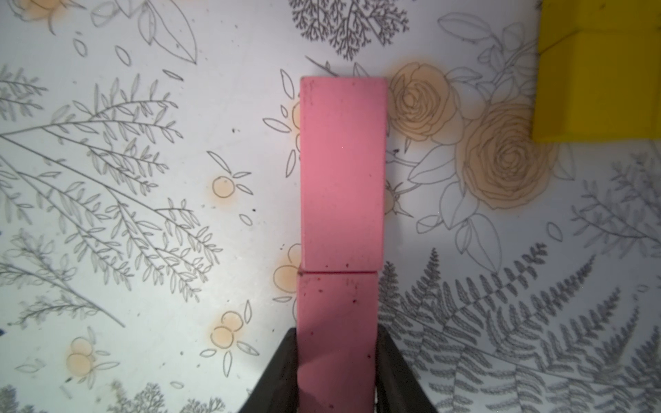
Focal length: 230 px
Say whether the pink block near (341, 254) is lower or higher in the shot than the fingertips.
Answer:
higher
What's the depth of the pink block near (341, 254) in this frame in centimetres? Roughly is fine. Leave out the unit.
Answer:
8
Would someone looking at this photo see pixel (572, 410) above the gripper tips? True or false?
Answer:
false
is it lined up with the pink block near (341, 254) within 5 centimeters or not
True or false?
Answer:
true
